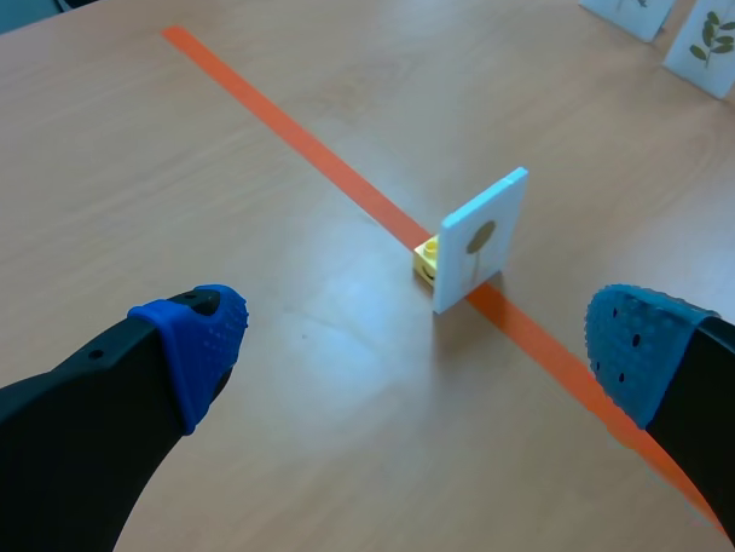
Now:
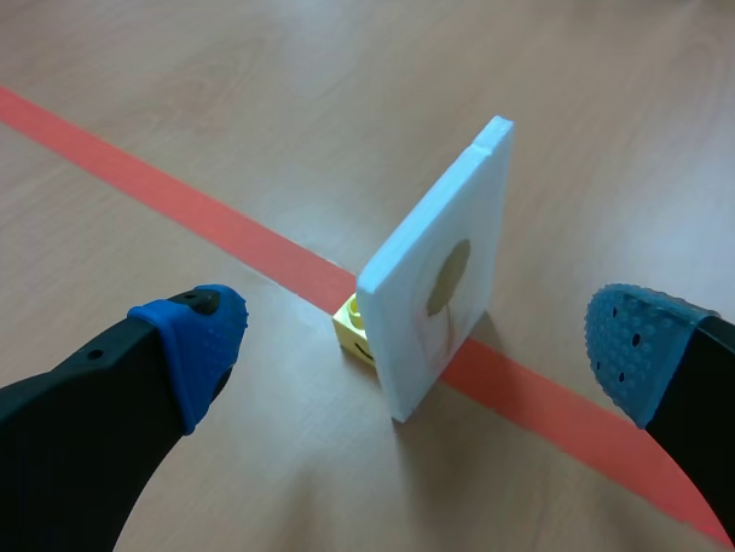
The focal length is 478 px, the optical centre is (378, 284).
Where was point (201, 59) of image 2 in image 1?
[356, 70]
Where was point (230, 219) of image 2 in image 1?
[360, 182]
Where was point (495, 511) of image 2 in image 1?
[476, 369]
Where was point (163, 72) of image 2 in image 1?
[330, 73]
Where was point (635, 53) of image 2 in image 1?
[654, 131]
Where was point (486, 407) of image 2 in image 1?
[487, 319]
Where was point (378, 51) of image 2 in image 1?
[477, 91]
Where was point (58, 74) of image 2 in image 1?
[260, 60]
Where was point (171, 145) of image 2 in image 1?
[329, 127]
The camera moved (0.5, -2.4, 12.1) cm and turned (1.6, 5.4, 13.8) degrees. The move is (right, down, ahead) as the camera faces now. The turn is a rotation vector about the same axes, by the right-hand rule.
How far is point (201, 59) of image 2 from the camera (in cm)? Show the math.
Same point in image 1: (356, 70)
Lens distortion: small
Without the rotation = (356, 70) rotated by (-1.6, -5.4, -13.8) degrees = (262, 100)
Shift in x = 262 - 201 = 61 px
Pixels from centre = 262 - 378 = -116 px
Depth = (focal length * move right - pixels from centre * move ahead) / shift = (478 * 0.5 - (-116) * 12.1) / 61 = (239 - (-1403.6)) / 61 = 1642.6 / 61 = 26.9 cm
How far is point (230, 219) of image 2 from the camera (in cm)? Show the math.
Same point in image 1: (360, 182)
Lens distortion: small
Without the rotation = (360, 182) rotated by (-1.6, -5.4, -13.8) degrees = (293, 207)
Shift in x = 293 - 230 = 63 px
Pixels from centre = 293 - 378 = -85 px
Depth = (focal length * move right - pixels from centre * move ahead) / shift = (478 * 0.5 - (-85) * 12.1) / 63 = (239 - (-1028.5)) / 63 = 1267.5 / 63 = 20.1 cm
